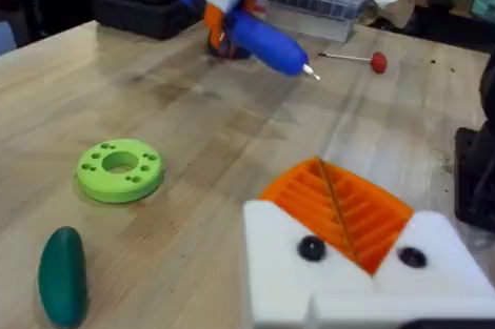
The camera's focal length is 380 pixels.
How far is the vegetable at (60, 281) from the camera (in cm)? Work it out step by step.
Actual span ≈ 3.7 cm
Opposite edges: (35, 281), (86, 281)
Apparent span = 86 - 35 = 51 px
Distance = focal length × actual span / apparent span = 380 × 3.7 / 51 = 27.6 cm
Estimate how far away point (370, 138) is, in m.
0.523
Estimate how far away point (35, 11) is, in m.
2.325
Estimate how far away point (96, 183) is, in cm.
38.3
